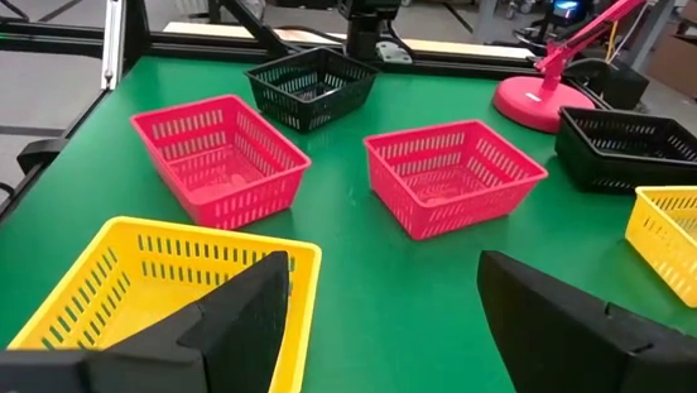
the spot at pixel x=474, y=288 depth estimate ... 34.7 centimeters
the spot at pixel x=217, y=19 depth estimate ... 233.0 centimeters
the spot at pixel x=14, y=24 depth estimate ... 60.9 centimeters
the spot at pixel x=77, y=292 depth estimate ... 24.6 centimeters
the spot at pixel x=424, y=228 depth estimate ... 36.7 centimeters
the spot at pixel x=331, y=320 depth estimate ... 30.9 centimeters
